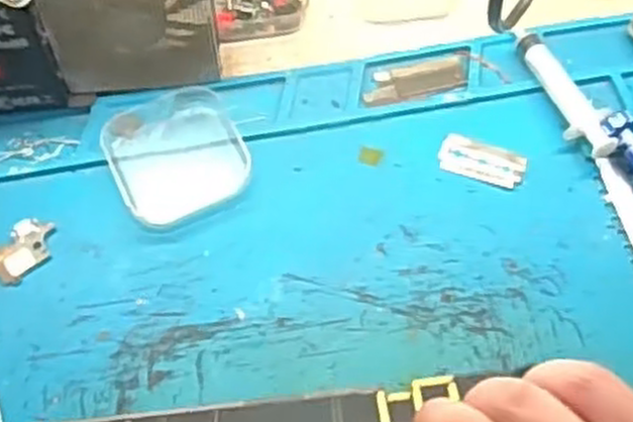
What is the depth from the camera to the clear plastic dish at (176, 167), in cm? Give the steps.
Edge pixels: (114, 182), (238, 130)
Physical size across the view ≈ 6.7 cm
Size in pixels = sqrt((238 - 114)^2 + (182 - 130)^2) = 134 px
Focal length ≈ 800 px
Distance = focal length * physical size / size in pixels = 800 * 6.7 / 134 = 40.0 cm
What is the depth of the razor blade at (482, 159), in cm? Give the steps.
Edge pixels: (438, 150), (525, 176)
Physical size across the view ≈ 4.6 cm
Size in pixels = sqrt((525 - 438)^2 + (176 - 150)^2) = 91 px
Distance = focal length * physical size / size in pixels = 800 * 4.6 / 91 = 40.4 cm
